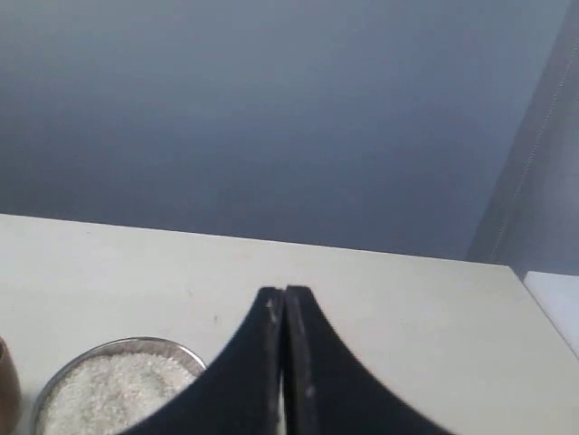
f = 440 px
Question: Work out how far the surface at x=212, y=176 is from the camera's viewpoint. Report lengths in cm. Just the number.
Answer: 92

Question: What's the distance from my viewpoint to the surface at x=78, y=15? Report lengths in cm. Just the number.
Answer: 76

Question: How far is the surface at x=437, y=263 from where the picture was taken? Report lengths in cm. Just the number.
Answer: 70

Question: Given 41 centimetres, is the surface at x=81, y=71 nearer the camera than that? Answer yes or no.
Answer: no

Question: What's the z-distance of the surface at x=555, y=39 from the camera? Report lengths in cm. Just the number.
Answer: 82

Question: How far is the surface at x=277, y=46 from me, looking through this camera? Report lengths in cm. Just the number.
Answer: 80

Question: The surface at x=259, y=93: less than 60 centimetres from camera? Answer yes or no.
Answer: no

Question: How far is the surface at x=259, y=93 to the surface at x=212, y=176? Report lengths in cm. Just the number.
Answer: 20

